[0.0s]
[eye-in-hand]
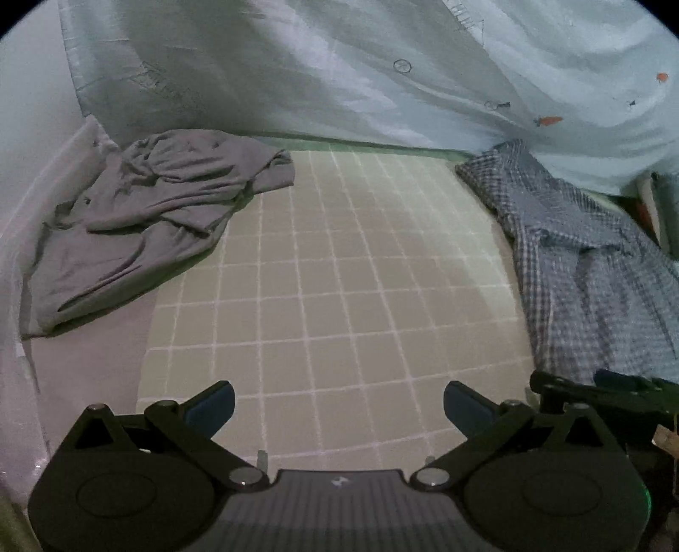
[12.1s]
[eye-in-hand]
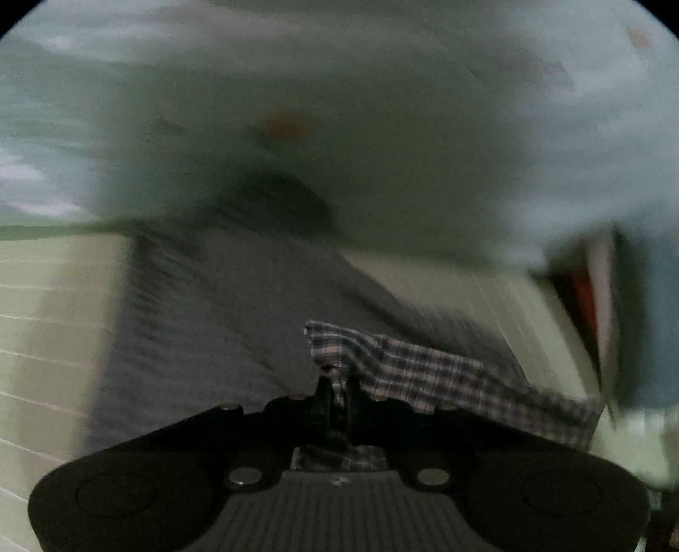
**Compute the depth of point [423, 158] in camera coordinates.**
0.291 m

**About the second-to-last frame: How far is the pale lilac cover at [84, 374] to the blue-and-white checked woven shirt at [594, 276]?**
0.605 m

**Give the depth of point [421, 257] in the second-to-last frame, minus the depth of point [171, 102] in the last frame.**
0.120 m

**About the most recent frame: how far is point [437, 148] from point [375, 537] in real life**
0.319 m

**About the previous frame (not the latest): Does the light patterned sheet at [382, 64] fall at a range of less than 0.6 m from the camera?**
yes

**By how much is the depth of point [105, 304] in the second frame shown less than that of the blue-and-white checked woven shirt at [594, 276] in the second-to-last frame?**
0.067 m

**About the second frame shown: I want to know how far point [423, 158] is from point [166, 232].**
0.301 m

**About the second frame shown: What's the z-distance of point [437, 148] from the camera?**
0.279 m

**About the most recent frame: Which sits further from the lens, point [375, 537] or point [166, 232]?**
point [166, 232]

